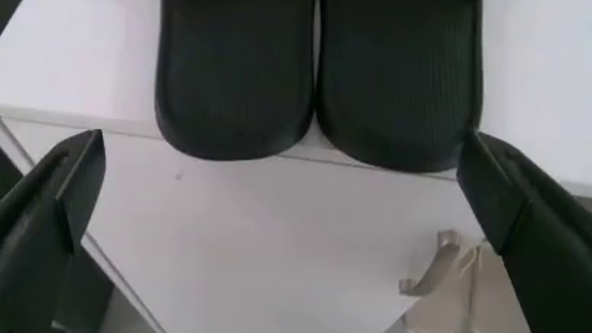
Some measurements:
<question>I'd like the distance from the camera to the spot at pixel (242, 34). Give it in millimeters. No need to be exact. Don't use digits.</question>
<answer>two hundred seventy-three millimetres</answer>
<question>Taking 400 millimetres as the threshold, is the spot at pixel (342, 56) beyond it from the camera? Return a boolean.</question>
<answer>false</answer>
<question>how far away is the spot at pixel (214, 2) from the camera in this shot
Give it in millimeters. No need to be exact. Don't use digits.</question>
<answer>two hundred eighty millimetres</answer>
